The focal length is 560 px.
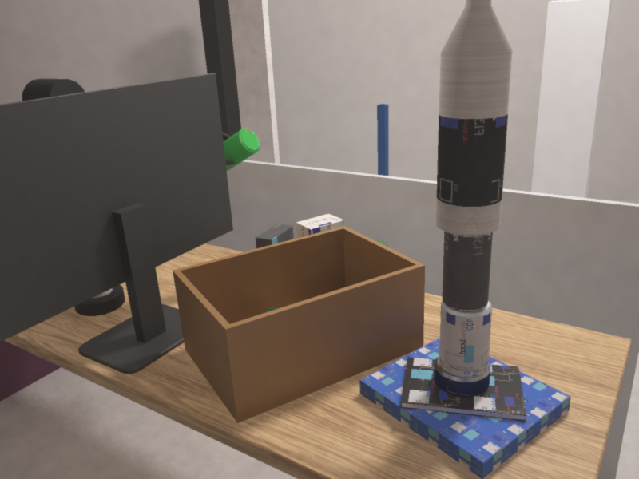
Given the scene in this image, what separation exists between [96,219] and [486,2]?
72.3 cm

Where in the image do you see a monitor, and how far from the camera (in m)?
(109, 206), 1.012 m

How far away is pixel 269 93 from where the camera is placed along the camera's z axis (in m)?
2.284

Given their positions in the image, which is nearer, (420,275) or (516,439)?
(516,439)

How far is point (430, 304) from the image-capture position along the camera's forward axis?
1213mm

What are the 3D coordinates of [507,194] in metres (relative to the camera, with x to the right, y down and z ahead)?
(0.463, -0.111, 1.378)

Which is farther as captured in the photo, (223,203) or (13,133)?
(223,203)

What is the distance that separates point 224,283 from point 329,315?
0.866ft

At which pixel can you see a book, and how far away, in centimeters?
[485, 404], 83.6 centimeters

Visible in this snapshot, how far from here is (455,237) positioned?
30.27 inches

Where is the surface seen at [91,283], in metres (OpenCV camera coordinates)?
(-0.410, 0.078, 1.006)

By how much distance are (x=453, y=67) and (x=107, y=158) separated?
2.049 feet

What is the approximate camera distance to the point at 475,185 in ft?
2.384

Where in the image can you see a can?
[465, 341]

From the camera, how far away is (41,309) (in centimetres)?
93.3

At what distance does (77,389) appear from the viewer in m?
2.049

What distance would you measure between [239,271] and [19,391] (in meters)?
1.436

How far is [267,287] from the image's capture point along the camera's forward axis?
1.136m

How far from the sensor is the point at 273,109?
2.322 meters
